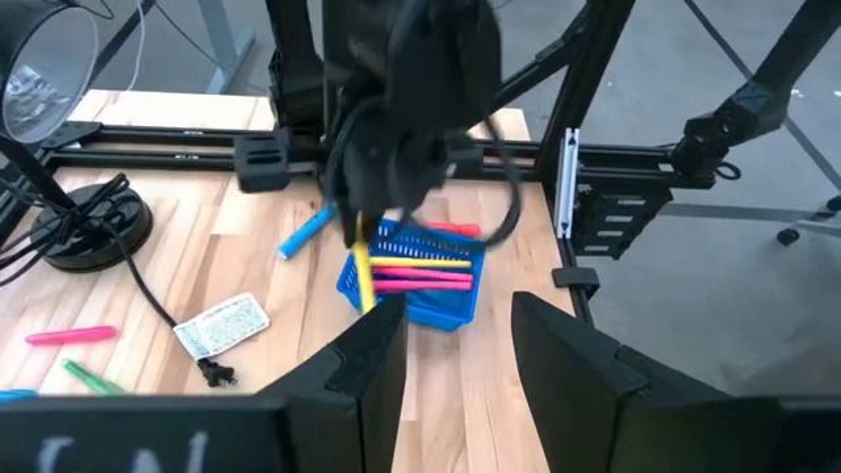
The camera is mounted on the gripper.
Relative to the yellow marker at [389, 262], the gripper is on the right.
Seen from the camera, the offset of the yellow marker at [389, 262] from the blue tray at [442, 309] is 0.064 m to the left, 0.056 m up and 0.017 m forward.
